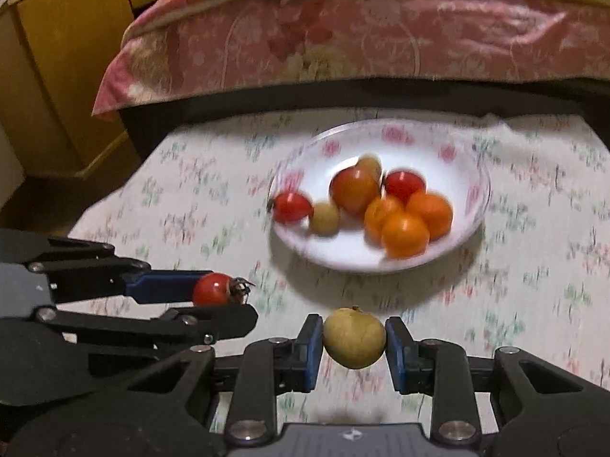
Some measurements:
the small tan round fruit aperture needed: 2.6cm.
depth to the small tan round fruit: 12.9cm.
